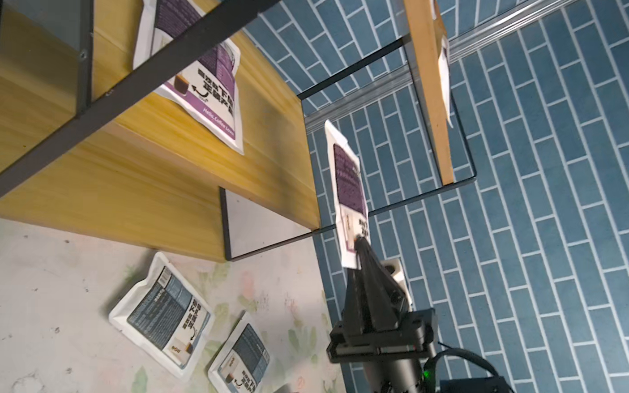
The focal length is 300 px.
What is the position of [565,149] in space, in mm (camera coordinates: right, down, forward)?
(524, -88, 642)

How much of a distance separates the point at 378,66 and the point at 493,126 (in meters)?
0.30

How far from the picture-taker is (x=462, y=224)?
0.70 meters

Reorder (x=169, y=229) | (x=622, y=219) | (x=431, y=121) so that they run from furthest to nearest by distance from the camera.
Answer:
(x=622, y=219) > (x=169, y=229) > (x=431, y=121)

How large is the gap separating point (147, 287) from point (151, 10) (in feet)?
0.82

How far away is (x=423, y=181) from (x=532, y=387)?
19.03 inches

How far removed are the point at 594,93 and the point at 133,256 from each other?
870 mm

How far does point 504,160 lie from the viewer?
0.69 meters

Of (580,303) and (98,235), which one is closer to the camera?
(98,235)

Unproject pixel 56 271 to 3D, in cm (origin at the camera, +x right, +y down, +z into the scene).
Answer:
(-23.8, 6.6, 27.2)

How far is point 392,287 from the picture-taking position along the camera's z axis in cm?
25.4

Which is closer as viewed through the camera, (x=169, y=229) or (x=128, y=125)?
(x=128, y=125)

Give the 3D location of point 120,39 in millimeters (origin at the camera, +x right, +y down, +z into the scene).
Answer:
(-119, -89, 202)

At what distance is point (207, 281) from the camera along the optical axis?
1.405ft

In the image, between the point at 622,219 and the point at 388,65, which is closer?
the point at 622,219

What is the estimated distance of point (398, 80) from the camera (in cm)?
81.1

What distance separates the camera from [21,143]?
0.916 feet

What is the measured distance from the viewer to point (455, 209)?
2.328 feet

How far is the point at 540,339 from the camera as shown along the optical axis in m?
0.59

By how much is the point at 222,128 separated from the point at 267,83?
0.456ft

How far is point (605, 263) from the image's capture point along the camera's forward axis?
576 mm

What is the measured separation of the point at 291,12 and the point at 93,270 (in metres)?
0.51

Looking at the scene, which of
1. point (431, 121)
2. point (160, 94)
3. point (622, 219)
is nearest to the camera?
point (160, 94)
